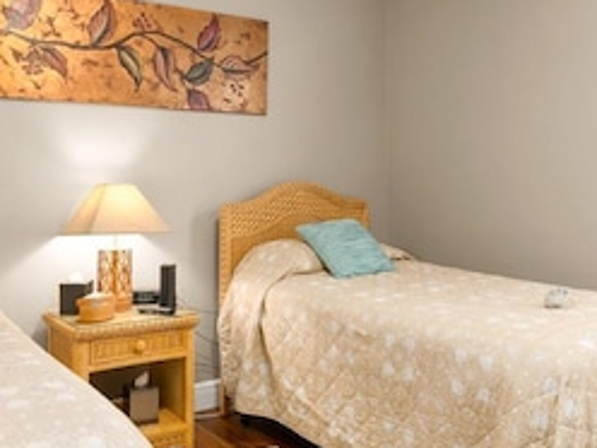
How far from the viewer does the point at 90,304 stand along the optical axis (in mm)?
2860

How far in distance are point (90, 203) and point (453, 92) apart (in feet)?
6.67

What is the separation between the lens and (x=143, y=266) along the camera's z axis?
11.1ft

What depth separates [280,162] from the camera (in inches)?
150

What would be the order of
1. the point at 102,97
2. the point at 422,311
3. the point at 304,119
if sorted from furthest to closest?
the point at 304,119 > the point at 102,97 > the point at 422,311

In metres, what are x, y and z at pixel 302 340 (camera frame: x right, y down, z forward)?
(0.01, 0.47, 2.95)

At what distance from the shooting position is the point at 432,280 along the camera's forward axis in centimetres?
320

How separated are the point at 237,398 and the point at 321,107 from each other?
5.48 ft

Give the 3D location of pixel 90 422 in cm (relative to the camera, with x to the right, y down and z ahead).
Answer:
(-43, 40, 147)

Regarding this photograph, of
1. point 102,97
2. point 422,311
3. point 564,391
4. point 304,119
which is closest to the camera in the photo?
point 564,391

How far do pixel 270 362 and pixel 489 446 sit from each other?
1190 mm

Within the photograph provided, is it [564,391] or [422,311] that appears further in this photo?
[422,311]

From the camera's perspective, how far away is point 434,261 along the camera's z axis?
4002 mm

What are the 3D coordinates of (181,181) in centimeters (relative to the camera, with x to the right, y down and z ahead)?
(-58, -22, 346)

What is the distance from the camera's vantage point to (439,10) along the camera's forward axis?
3870mm

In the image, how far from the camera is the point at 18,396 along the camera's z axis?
1601 mm

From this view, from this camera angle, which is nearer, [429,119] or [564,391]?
[564,391]

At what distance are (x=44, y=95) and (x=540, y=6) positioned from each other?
7.80 ft

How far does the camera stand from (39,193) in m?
3.06

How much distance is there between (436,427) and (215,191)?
5.63 ft

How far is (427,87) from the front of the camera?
3979 mm

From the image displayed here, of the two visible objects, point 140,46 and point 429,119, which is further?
point 429,119

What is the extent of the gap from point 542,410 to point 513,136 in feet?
6.09
